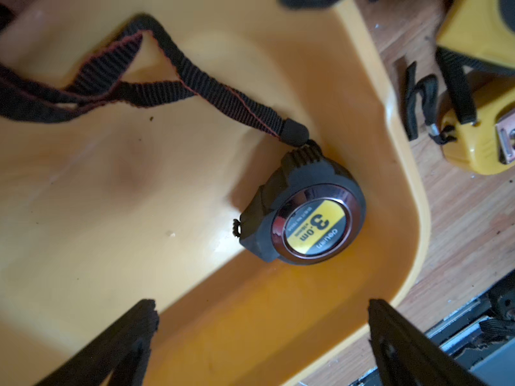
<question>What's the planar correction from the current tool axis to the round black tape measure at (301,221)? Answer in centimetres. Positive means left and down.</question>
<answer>(-2.4, -2.1)</answer>
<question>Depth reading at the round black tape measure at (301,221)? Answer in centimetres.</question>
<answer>11.5</answer>
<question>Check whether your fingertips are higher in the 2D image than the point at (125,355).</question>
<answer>yes</answer>
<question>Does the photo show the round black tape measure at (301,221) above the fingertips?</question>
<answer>yes</answer>
